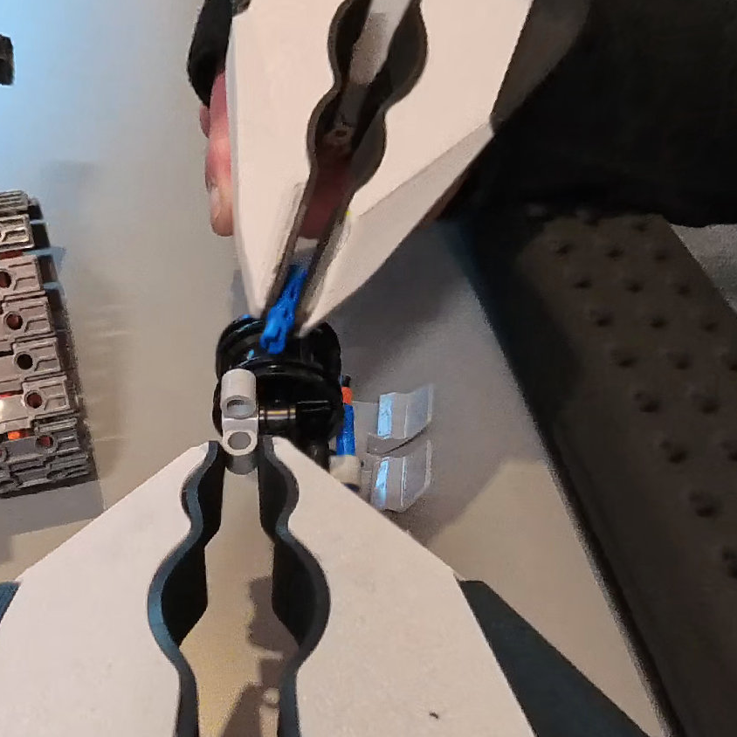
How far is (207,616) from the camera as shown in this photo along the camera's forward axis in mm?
209

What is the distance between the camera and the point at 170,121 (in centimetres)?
41.1

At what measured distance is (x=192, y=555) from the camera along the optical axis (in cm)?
9.6

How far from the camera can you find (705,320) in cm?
31.8

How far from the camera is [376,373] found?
298 mm

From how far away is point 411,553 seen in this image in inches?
3.92

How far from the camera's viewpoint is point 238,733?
184 millimetres
